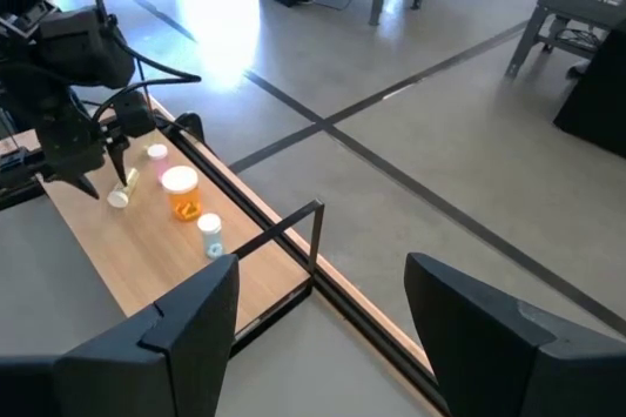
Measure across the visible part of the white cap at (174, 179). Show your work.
Actual size ~ 4.4 cm
Opposite edges: (162, 179), (197, 179)
Apparent size = 197 - 162 = 35 px
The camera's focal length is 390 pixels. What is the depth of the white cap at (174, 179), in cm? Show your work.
Depth = focal length * actual size / apparent size = 390 * 4.4 / 35 = 49.0 cm
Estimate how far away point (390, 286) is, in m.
1.472
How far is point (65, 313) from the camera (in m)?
0.476
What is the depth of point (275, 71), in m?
2.559
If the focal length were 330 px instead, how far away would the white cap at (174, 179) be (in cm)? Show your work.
Depth = focal length * actual size / apparent size = 330 * 4.4 / 35 = 41.5 cm
